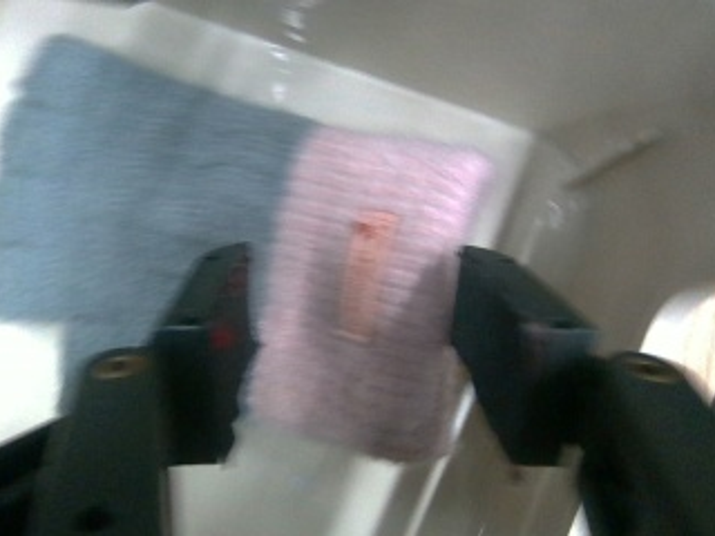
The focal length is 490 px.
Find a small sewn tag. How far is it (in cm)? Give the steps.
Pixel: (376, 224)
Edges: (350, 339), (377, 212)
Apparent size = √((377 − 350)² + (339 − 212)²) = 130 px
Real size ≈ 3.4 cm
Depth = focal length × real size ÷ apparent size = 490 × 3.4 ÷ 130 = 12.8 cm
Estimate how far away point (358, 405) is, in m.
0.13
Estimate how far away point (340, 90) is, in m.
0.17
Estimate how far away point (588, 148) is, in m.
0.15
